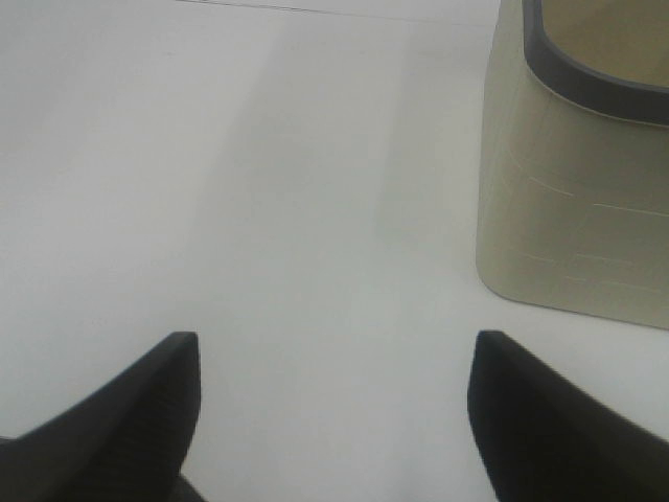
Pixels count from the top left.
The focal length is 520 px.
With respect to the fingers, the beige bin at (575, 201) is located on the right.
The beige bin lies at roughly 30.9cm from the camera.
